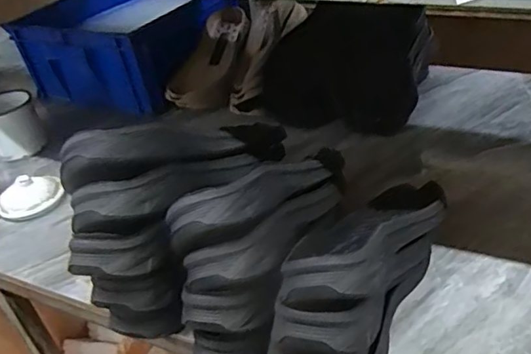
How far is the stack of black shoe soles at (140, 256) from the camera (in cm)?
60.5
